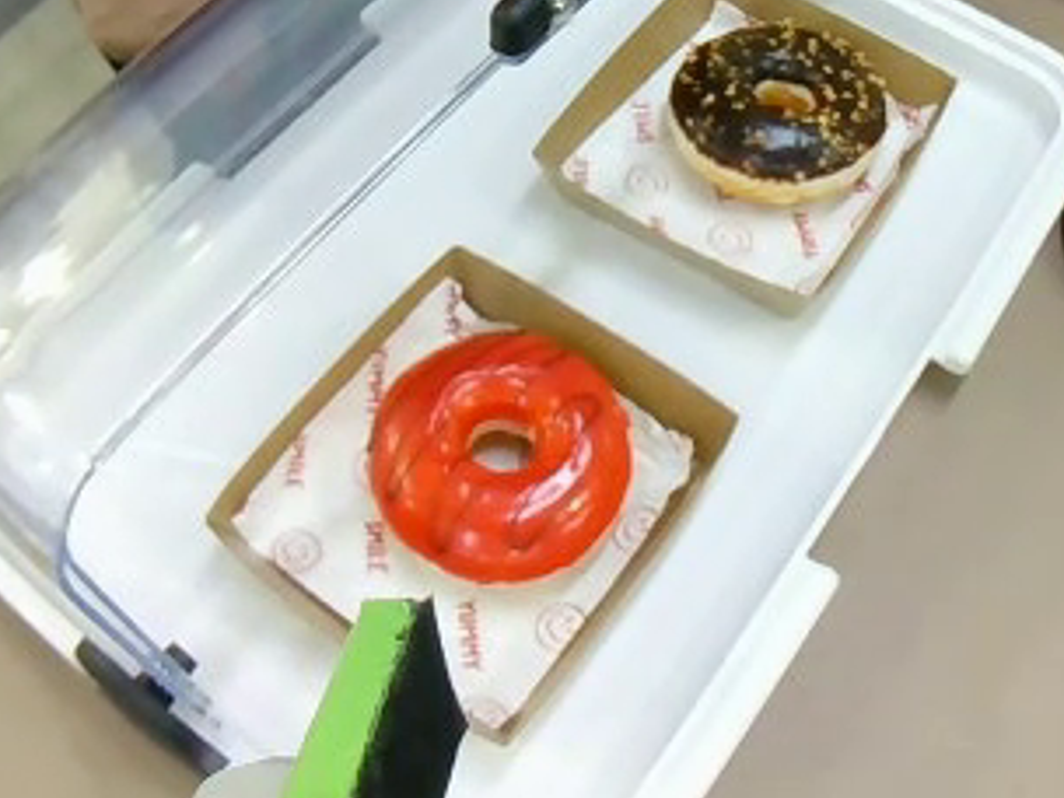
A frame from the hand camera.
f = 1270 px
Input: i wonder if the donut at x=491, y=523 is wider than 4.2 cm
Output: yes
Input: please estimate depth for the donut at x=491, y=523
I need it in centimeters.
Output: 40.6 cm
